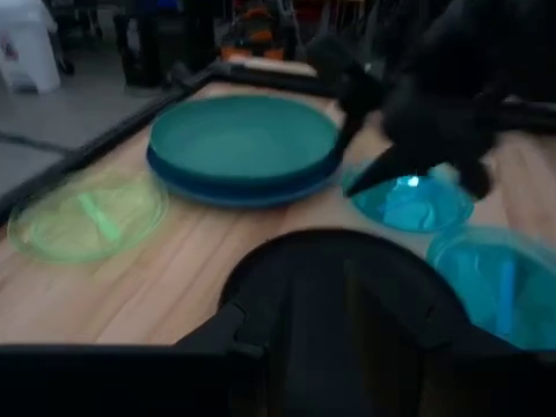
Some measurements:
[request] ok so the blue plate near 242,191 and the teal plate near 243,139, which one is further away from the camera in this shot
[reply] teal plate
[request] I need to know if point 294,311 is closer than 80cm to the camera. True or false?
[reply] true
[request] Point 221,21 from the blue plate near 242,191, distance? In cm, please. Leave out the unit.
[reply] 342.9
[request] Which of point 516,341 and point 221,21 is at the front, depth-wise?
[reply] point 516,341
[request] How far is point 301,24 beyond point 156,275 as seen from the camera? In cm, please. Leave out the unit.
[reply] 284.2
